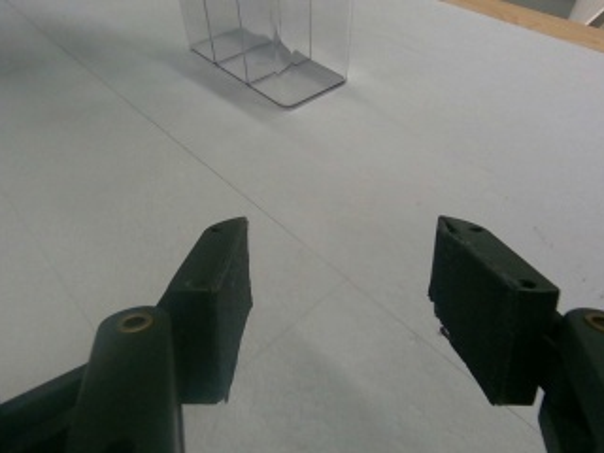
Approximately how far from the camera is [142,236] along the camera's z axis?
0.655 feet

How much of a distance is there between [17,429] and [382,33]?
357mm

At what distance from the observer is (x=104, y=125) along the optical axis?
0.860 ft

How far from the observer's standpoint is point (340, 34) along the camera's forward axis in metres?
0.261

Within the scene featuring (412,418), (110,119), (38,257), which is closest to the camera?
(412,418)

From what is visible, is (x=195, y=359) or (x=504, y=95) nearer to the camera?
(x=195, y=359)

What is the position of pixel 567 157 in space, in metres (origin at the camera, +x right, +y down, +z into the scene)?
(0.152, -0.039, 0.232)

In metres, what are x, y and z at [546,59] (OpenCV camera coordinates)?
(0.186, -0.127, 0.308)

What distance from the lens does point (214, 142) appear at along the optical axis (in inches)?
9.77

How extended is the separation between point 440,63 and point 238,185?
7.51 inches

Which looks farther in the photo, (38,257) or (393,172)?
(393,172)

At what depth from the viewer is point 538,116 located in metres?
0.259

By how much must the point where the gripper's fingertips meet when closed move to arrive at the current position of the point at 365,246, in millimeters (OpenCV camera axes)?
(20, 3, 80)

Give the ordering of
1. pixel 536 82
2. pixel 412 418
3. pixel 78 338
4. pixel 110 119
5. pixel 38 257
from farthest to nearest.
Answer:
1. pixel 536 82
2. pixel 110 119
3. pixel 38 257
4. pixel 78 338
5. pixel 412 418

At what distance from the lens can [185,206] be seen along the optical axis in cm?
21.3

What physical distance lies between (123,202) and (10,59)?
8.29 inches

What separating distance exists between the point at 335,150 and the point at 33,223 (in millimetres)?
164

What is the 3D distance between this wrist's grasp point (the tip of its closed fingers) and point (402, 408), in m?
0.071

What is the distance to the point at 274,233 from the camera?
19.9cm

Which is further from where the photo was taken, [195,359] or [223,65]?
[223,65]

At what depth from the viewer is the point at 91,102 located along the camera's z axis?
0.919 feet

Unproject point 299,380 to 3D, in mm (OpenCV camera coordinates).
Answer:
(-1, 57, 152)

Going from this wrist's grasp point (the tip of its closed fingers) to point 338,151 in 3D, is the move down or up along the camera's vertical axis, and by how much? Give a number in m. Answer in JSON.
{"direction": "up", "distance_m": 0.050}

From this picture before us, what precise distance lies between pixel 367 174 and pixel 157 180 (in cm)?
11.5

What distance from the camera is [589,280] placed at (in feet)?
0.583

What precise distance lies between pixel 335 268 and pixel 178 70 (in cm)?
21.2

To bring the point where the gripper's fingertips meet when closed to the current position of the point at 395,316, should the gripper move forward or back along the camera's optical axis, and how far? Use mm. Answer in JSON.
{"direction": "forward", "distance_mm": 56}
